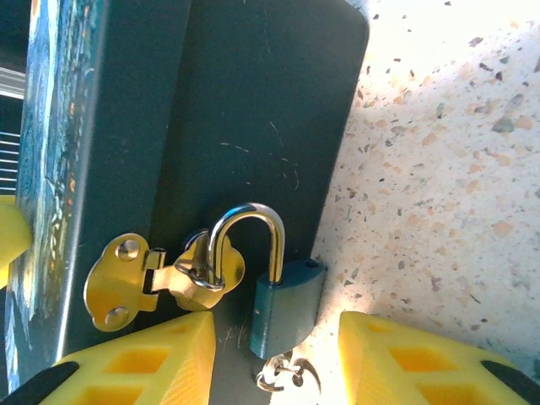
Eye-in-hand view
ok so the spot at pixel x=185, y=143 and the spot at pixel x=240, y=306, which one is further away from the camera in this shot spot at pixel x=240, y=306
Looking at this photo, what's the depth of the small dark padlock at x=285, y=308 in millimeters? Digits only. 99
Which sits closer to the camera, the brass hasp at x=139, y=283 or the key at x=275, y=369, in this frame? brass hasp
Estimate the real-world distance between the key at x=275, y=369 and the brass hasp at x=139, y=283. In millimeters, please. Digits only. 71
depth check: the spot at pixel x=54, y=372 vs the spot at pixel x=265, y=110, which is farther spot at pixel x=265, y=110
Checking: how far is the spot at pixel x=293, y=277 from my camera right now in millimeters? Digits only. 102
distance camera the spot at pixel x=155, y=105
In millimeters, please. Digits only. 64
